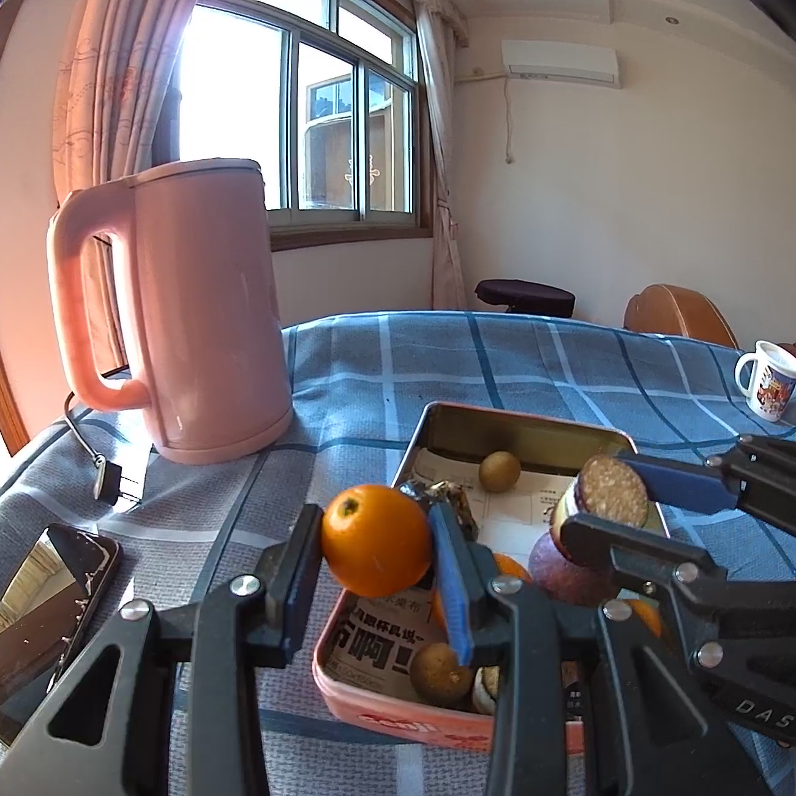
To start with the rightmost of the two items in the image, which should the arm pick up, the kettle or the orange at (375, 539)?

The orange.

When the orange at (375, 539) is pulled away from the kettle, which side of the orange at (375, 539) goes last, left or right?

Left.

